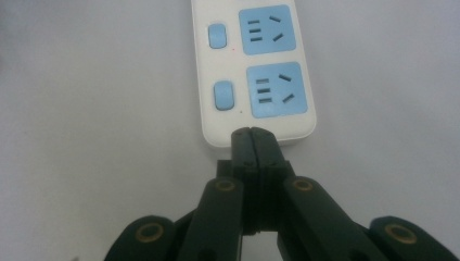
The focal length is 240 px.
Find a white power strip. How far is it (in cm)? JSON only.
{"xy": [254, 87], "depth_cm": 14.9}
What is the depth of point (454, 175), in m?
0.162
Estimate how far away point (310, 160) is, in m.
0.167
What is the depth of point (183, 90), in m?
0.180
